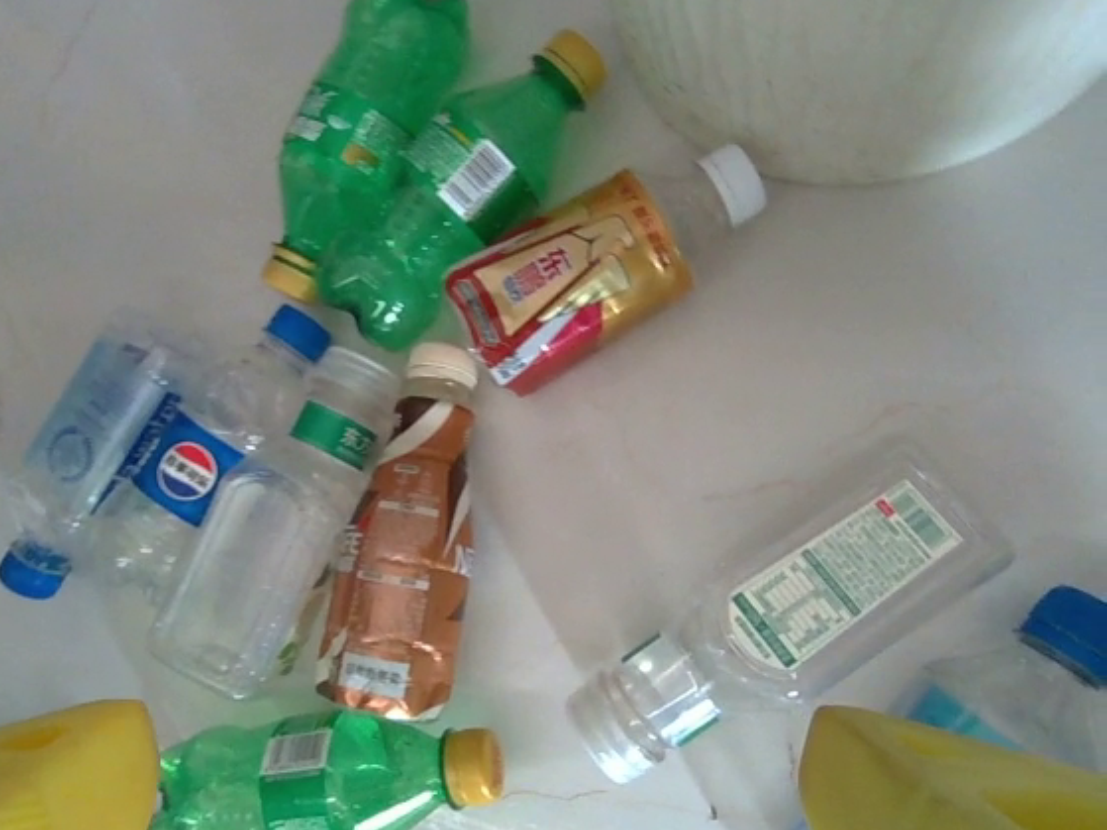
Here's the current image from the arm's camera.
required jaw opening for the yellow cap located at (470, 751) - 2.4cm
camera depth of the yellow cap located at (470, 751) - 31.3cm
